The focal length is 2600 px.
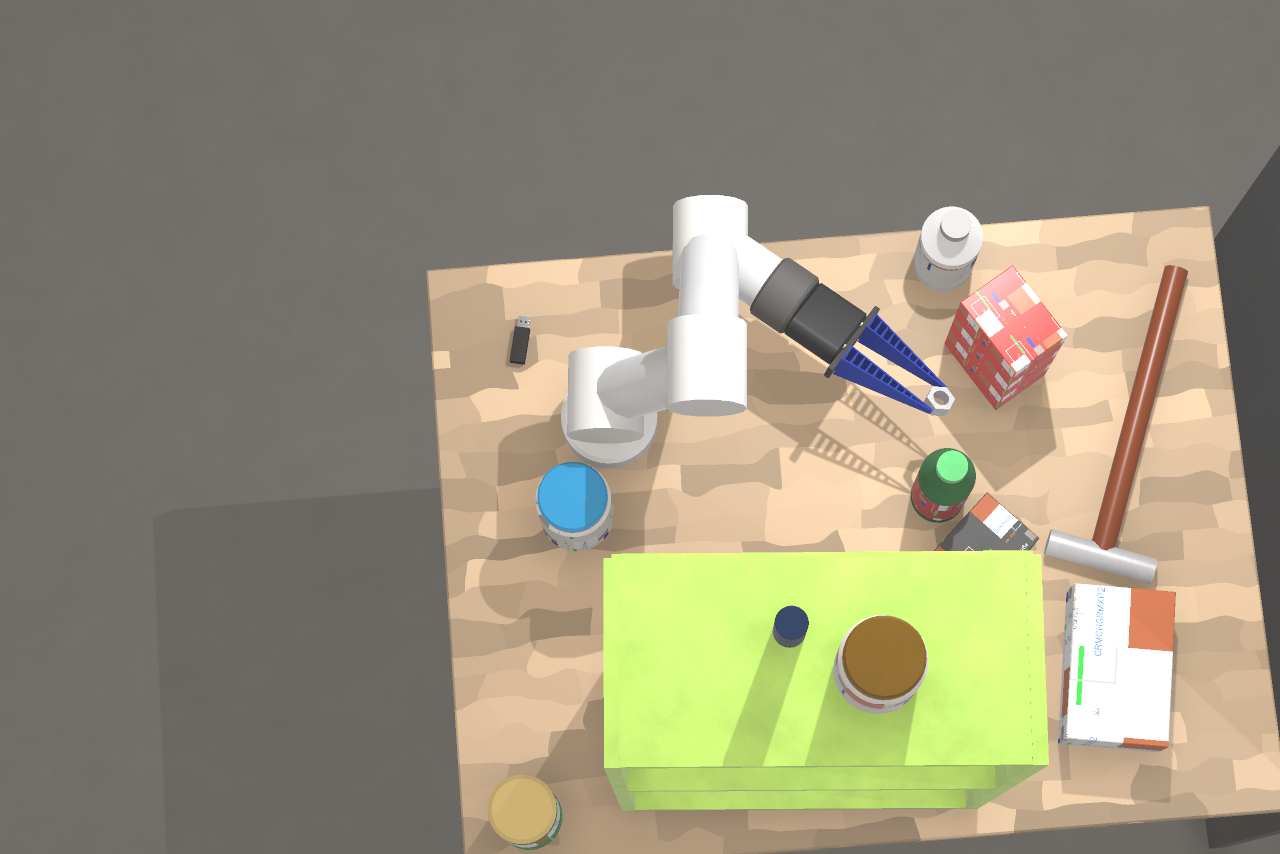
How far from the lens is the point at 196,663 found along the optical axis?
10.733 feet

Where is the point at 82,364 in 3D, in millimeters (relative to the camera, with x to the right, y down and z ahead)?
(-720, -81, 3356)

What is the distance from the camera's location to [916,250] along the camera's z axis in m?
2.675

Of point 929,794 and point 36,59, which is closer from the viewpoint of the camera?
point 929,794

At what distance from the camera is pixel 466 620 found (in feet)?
8.681

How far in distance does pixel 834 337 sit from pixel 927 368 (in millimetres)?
100

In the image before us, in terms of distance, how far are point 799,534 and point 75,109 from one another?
1304 millimetres

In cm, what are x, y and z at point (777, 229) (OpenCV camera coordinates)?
(17.9, -25.7, 337.4)

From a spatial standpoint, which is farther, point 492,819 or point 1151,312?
point 1151,312

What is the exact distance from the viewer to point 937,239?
2597 mm

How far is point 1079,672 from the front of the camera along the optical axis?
8.406 feet

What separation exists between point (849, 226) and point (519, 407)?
0.825 meters

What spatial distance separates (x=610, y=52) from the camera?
11.253ft

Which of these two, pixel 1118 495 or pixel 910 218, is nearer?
pixel 1118 495

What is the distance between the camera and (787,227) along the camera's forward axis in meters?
3.375

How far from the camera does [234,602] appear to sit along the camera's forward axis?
10.783 feet

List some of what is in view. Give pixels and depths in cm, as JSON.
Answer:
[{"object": "box", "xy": [1004, 337], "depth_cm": 252.2}]

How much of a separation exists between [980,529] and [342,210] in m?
1.152
